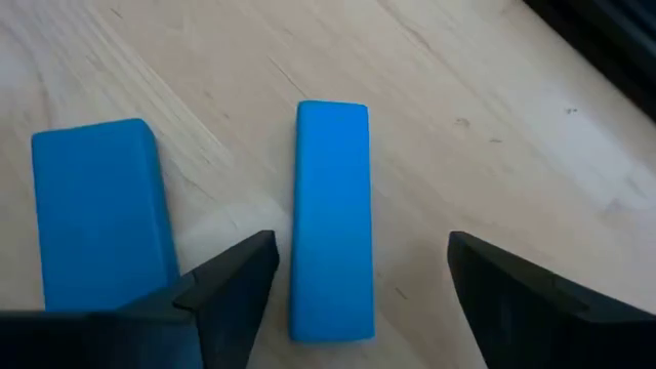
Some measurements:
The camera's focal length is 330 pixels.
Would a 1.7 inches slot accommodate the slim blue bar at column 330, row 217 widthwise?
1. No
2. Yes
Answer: 2. Yes
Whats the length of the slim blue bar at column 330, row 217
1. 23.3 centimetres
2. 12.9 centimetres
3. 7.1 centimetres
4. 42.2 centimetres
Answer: 3. 7.1 centimetres
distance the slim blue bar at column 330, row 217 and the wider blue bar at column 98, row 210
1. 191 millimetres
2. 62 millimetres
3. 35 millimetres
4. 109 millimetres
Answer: 2. 62 millimetres
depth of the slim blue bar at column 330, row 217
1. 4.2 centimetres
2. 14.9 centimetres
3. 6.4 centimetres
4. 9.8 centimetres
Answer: 4. 9.8 centimetres
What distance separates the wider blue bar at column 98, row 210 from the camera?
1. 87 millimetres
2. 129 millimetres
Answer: 1. 87 millimetres
